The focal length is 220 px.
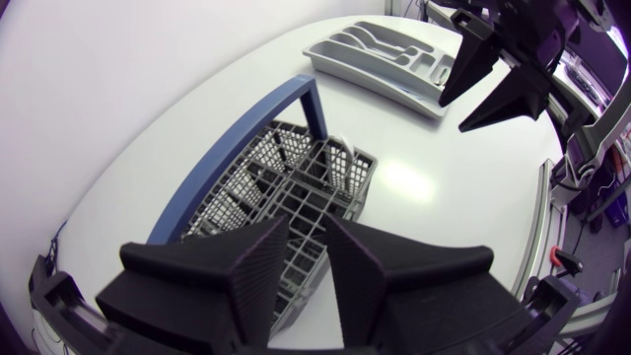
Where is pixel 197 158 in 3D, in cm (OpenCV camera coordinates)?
(-22.6, -0.5, 42.8)

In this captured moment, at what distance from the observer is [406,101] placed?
41.3cm

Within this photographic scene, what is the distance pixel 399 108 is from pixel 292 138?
281 millimetres

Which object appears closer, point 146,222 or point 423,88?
point 146,222

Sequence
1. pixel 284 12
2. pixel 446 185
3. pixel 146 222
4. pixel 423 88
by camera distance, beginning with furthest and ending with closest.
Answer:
1. pixel 284 12
2. pixel 423 88
3. pixel 146 222
4. pixel 446 185

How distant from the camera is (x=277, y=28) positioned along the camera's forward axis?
2.314 feet

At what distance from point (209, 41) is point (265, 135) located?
0.493 m

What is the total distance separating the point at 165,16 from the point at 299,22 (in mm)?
517

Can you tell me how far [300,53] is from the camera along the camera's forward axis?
23.98 inches

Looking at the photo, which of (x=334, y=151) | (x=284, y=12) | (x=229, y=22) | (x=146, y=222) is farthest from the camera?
(x=284, y=12)

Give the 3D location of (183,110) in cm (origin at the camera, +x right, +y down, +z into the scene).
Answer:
(-33.2, -13.6, 53.3)

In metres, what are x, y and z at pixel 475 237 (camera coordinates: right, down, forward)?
(0.266, 0.119, 0.261)

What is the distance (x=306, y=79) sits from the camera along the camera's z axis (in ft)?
0.582

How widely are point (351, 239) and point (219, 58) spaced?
27.94 inches

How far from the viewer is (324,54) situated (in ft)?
1.810

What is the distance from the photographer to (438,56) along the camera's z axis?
18.61 inches

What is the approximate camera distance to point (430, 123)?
39.9 centimetres

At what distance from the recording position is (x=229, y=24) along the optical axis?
0.567 meters

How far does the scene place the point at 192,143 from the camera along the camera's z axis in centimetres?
45.5

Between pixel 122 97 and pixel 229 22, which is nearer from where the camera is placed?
pixel 122 97

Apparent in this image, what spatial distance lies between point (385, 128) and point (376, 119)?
2.8 cm

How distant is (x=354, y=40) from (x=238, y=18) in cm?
36.7

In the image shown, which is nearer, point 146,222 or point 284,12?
point 146,222
